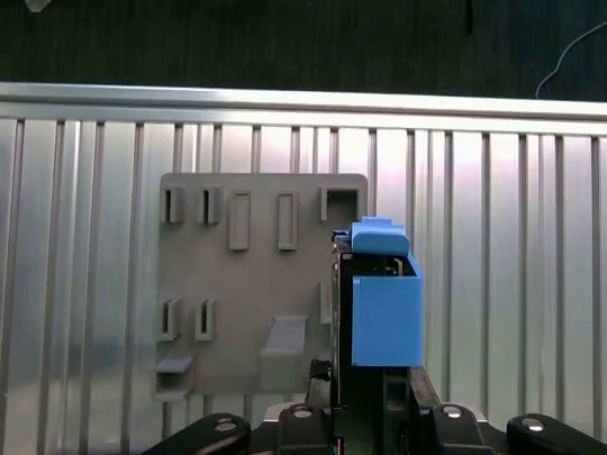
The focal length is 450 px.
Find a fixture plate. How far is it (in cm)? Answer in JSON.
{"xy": [263, 275], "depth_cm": 43.8}
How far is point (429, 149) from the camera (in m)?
0.463
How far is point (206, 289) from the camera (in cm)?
43.5
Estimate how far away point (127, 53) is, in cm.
125.5
